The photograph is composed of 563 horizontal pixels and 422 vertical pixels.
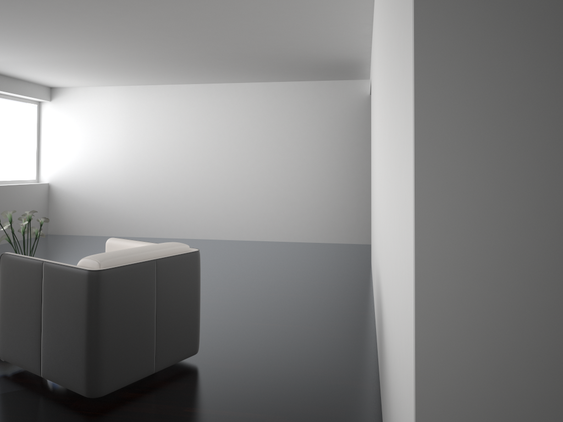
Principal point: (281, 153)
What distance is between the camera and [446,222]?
81cm

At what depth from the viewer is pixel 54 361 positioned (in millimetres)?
2467

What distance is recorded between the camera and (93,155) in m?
8.11

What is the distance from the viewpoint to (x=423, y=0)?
32.5 inches

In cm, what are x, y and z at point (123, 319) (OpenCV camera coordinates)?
(-79, 84, 244)

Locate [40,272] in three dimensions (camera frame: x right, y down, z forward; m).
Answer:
(-1.27, 0.64, 2.57)

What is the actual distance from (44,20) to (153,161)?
3.73 meters

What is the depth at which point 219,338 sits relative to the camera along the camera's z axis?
10.8 ft

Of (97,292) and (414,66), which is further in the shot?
(97,292)

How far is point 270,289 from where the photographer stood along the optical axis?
4577 millimetres

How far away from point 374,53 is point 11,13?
3.19m

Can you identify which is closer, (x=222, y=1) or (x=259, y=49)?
(x=222, y=1)

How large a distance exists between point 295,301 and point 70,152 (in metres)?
5.60

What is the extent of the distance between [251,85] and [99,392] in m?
5.81

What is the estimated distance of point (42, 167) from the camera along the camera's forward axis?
8.27 meters

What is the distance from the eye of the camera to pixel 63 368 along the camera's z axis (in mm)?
2421

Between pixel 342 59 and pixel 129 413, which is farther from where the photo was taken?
pixel 342 59

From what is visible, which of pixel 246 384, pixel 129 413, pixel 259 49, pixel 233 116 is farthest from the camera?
pixel 233 116

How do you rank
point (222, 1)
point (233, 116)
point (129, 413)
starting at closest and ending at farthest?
1. point (129, 413)
2. point (222, 1)
3. point (233, 116)

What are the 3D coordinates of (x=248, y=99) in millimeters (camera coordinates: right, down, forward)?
(-519, -854, 7685)

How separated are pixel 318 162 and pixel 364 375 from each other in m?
4.90

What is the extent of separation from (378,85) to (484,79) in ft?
6.78

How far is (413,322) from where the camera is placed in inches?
32.1
